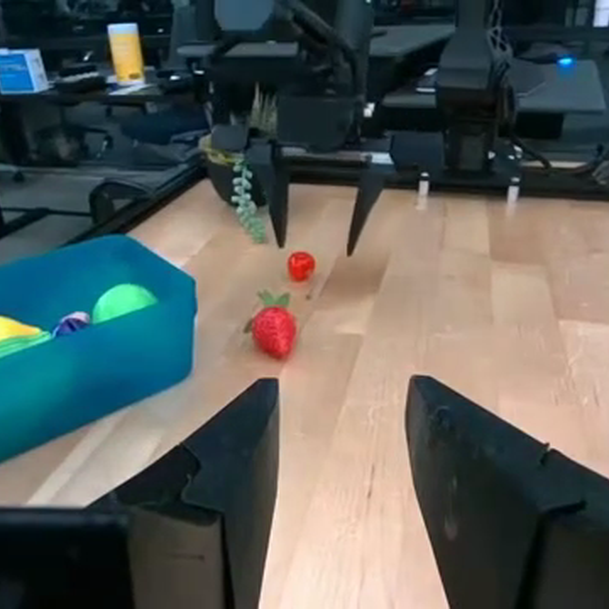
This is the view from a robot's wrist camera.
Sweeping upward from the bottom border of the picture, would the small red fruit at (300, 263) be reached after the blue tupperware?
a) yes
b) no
a
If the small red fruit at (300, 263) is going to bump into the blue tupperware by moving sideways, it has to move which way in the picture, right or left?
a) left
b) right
a
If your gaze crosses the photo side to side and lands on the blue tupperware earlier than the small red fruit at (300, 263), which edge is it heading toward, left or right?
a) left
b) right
b
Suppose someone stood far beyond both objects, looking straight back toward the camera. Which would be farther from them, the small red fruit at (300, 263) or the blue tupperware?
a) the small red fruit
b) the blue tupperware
b
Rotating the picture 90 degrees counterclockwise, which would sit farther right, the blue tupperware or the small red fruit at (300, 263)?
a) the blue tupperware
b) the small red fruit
a
